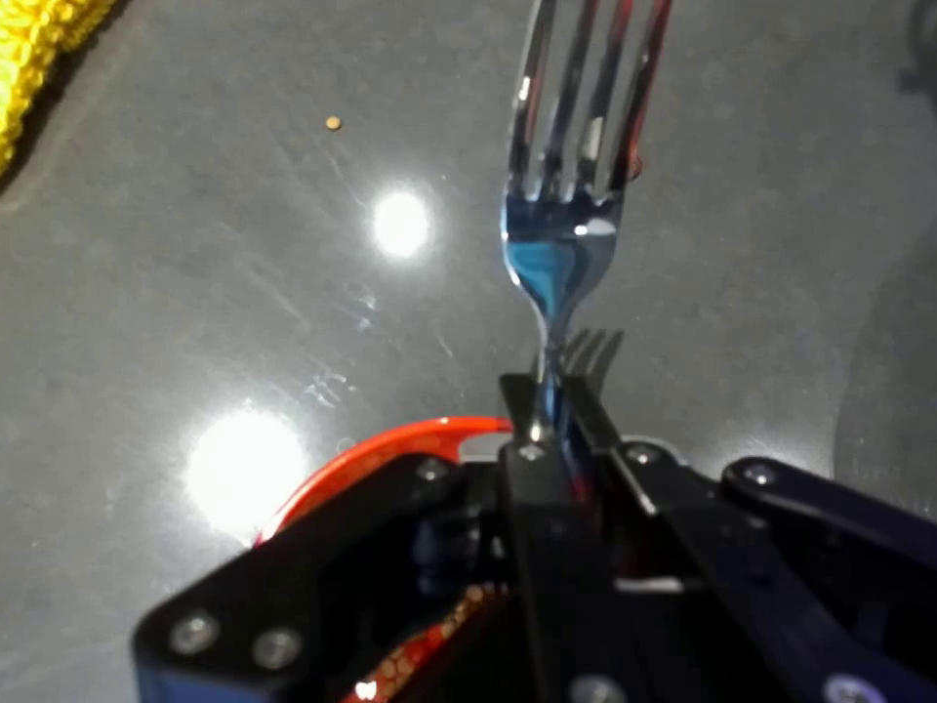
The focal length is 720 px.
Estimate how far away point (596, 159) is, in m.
0.144
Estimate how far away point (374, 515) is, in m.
0.107
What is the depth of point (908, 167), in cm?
29.6
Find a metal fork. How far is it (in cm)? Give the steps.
Position in the image: (560, 218)
Opposite edges: (503, 202), (618, 223)
Apparent size = √((618 − 503)² + (223 − 202)²) = 117 px
Physical size ≈ 2.5 cm
Distance from the camera = focal length × physical size ÷ apparent size = 720 × 2.5 ÷ 117 = 15.4 cm
